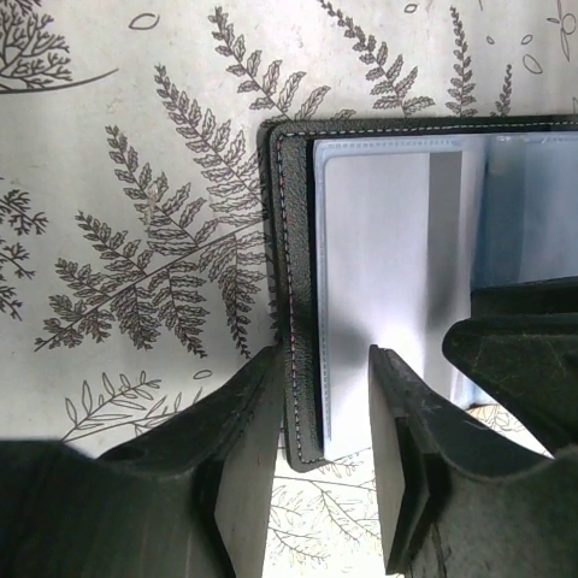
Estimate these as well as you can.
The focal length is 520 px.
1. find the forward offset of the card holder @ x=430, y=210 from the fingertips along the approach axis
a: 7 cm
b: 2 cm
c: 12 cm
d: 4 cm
d
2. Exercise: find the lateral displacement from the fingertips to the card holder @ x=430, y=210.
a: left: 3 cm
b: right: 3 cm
b
